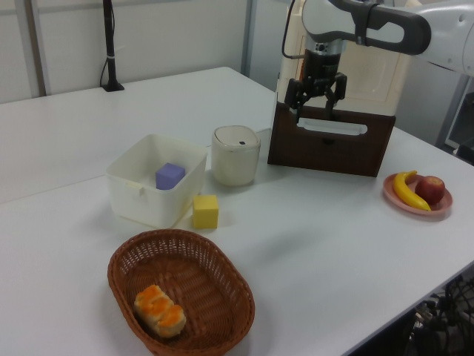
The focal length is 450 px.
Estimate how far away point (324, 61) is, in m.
0.951
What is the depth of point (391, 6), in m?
0.826
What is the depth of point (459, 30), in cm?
64.5
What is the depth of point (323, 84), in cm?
101.2
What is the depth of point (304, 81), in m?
0.995
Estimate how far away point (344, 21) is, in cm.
75.4
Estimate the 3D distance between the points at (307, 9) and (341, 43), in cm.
16.5
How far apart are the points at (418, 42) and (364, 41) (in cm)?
9.2
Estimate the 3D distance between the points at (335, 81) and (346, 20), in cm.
28.8
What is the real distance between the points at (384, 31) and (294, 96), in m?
0.312
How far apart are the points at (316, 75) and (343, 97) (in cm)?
11.9
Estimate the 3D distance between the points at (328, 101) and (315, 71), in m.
0.122
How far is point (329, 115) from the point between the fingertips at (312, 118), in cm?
4.4
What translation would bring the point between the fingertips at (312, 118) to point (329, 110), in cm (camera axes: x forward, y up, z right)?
0.5, 2.0, 4.1
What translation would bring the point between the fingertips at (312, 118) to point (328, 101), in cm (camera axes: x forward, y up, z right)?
0.2, 4.1, 3.9
